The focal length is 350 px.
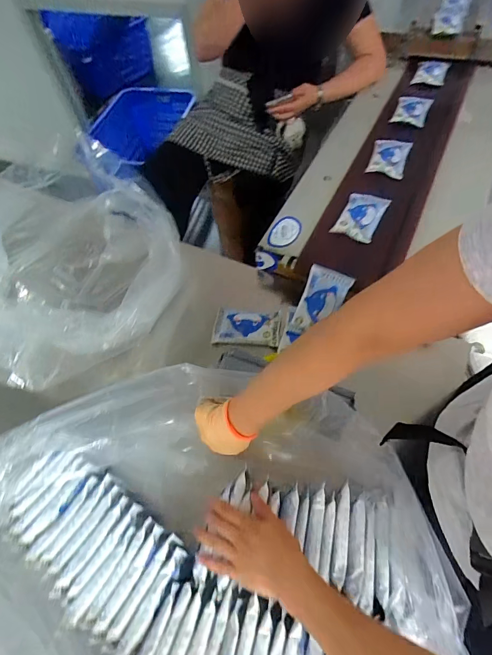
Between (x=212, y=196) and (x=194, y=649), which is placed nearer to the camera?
(x=194, y=649)

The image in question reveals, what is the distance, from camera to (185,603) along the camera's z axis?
443 millimetres

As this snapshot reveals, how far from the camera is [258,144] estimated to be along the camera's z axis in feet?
3.911

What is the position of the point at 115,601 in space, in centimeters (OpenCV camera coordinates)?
(-17.0, 35.9, 45.2)

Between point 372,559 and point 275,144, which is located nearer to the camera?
point 372,559

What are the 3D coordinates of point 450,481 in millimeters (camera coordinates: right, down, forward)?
(235, 177, 398)

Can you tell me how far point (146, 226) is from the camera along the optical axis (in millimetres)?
849

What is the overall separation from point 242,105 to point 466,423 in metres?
1.182

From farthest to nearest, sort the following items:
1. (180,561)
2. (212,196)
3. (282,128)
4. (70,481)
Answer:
(212,196)
(282,128)
(70,481)
(180,561)

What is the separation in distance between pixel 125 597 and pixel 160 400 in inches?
10.14

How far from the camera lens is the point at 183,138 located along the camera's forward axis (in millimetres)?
1214

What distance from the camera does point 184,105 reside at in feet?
7.033

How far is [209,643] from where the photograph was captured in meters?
0.420

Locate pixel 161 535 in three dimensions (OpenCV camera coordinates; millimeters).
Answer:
(-120, 297, 492)

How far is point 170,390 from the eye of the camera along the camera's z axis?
551mm

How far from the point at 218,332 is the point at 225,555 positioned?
41.7cm

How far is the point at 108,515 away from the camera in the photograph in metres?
0.499

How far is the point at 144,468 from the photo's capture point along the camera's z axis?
1.823 ft

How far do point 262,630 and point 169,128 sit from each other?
263.5 cm

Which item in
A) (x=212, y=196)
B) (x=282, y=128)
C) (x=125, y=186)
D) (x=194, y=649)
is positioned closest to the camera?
(x=194, y=649)

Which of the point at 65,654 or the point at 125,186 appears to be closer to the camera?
the point at 65,654

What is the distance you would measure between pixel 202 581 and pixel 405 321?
42.2cm

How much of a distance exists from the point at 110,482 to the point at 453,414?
1.608 ft
